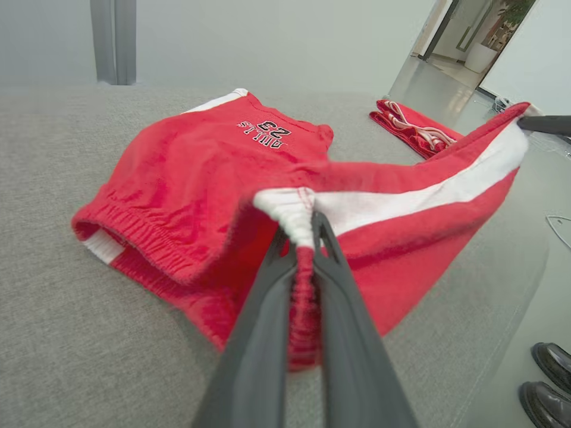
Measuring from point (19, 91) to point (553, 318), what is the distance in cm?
134.3

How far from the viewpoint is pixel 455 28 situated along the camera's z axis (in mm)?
3806

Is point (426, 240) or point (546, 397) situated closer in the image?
point (426, 240)

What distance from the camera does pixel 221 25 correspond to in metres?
0.640

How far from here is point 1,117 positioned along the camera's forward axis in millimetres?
245

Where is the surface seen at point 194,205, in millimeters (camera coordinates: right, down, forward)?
(-64, -6, 205)

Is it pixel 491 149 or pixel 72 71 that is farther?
pixel 72 71

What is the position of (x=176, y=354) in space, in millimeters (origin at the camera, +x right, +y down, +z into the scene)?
(-59, 77, 161)

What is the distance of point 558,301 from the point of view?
0.936 m

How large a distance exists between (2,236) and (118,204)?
2.70 inches

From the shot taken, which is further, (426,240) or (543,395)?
(543,395)

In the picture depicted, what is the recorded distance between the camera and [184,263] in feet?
0.561

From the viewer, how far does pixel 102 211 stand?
6.93 inches

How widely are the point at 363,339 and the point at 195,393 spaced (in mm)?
130

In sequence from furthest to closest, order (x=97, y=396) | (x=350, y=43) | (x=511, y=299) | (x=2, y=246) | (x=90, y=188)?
1. (x=350, y=43)
2. (x=511, y=299)
3. (x=90, y=188)
4. (x=2, y=246)
5. (x=97, y=396)

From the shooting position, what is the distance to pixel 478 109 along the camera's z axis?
2853mm

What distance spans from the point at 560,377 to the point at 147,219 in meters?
1.020

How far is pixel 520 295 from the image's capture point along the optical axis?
1.029 ft

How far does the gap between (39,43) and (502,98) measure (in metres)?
3.953

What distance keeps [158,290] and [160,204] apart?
5.7 centimetres

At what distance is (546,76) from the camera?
2777 mm

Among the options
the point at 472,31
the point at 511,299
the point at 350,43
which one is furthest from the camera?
the point at 472,31

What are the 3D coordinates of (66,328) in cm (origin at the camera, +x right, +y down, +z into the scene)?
(-11.4, 5.9, 15.2)
